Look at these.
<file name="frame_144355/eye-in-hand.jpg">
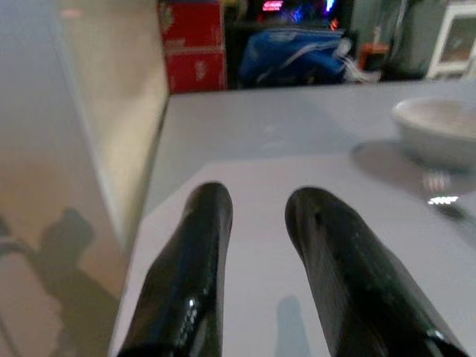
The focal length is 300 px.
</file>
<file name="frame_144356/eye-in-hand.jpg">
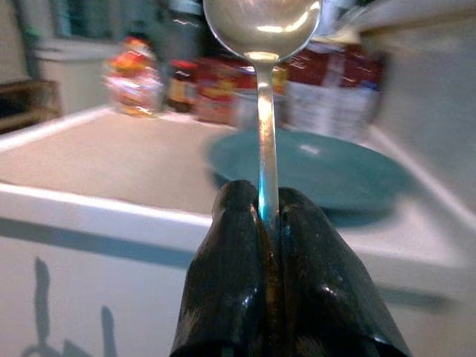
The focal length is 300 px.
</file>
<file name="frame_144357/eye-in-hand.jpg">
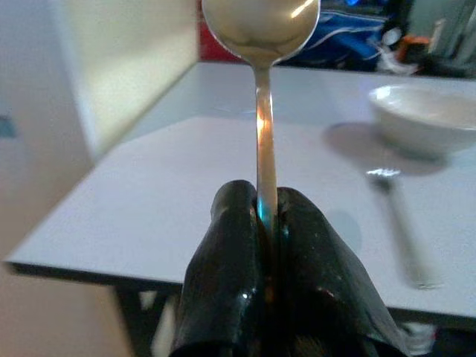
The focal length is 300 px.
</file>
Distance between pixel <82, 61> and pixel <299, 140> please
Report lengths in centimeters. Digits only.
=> 27.6
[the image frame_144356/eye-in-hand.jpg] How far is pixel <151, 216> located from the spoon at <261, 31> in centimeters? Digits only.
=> 18.2
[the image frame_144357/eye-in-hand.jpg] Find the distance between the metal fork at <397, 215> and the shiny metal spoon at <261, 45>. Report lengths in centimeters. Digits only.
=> 23.7
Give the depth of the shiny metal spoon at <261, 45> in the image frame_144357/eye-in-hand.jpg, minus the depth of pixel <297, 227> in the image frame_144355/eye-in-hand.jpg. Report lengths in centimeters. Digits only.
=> 2.1
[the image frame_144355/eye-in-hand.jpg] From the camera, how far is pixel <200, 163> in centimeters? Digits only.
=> 40.3
